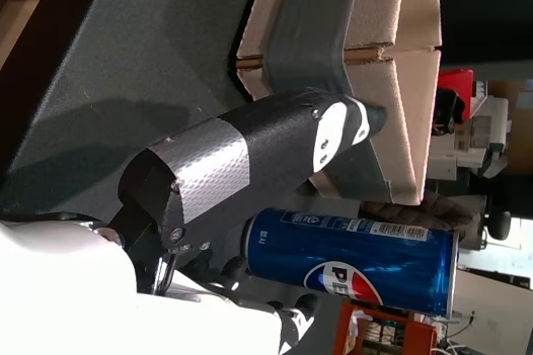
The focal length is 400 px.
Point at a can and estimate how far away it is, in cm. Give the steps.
Position in the image: (373, 262)
Endpoints: (244, 242), (453, 275)
Size in the image = sqrt((453 - 244)^2 + (275 - 242)^2) = 212 px
True size: about 12.7 cm
Distance from the camera = focal length * true size / size in the image = 400 * 12.7 / 212 = 24.0 cm
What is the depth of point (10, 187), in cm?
13.4
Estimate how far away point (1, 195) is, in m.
0.131
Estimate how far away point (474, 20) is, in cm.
261.3
